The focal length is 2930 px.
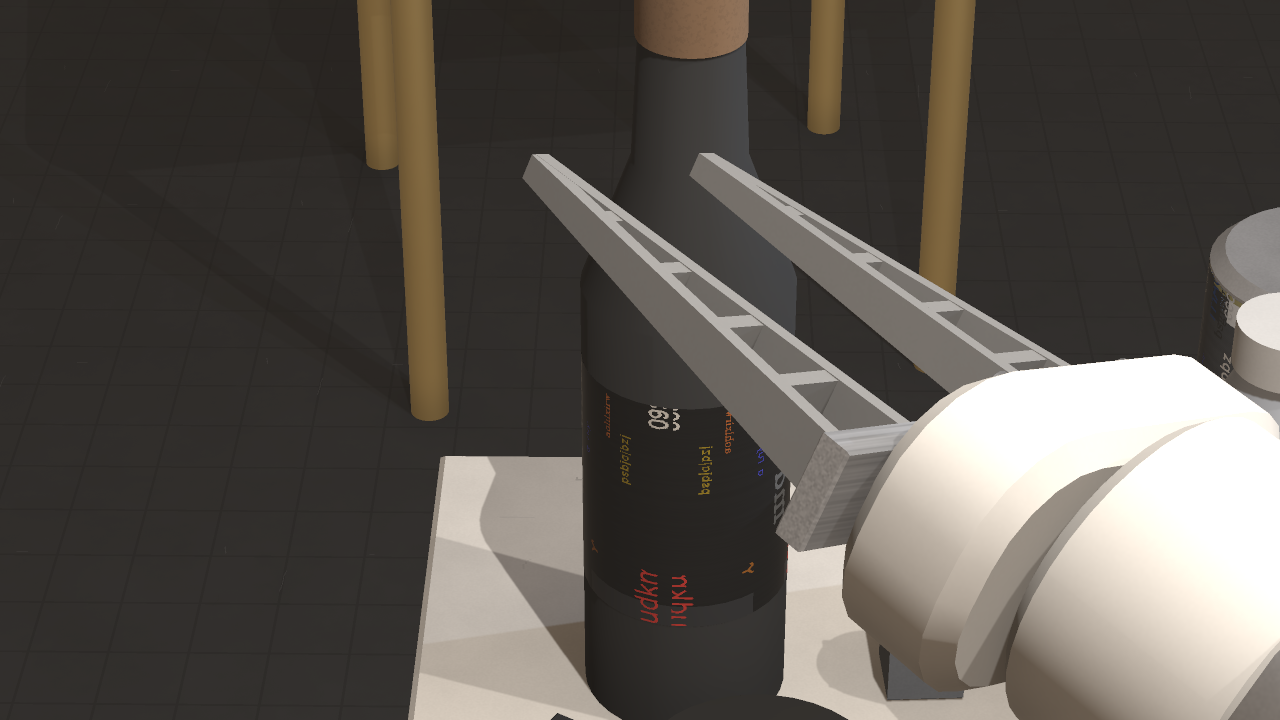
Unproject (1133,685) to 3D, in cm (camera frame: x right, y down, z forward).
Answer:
(7.1, 4.7, 42.3)

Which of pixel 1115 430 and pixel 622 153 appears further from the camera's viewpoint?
pixel 622 153

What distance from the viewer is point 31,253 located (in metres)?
2.350

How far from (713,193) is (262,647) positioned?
1.434 metres

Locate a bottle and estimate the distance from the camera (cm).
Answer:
(660, 426), 80.3 cm

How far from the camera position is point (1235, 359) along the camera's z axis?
77.3 centimetres

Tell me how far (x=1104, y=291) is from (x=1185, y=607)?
6.249 feet

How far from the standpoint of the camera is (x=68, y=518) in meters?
2.049

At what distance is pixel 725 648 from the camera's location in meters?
0.847

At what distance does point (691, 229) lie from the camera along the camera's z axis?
780mm

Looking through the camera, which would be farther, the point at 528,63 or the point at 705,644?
the point at 528,63

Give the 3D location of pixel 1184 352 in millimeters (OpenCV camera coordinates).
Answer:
(413, -6, 2227)

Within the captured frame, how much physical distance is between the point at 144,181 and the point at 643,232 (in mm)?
2005

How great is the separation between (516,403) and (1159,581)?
175.4cm

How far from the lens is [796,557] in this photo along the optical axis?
3.064 ft

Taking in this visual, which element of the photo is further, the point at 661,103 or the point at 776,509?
the point at 776,509

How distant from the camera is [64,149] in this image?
249.4 cm

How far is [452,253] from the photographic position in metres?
2.350
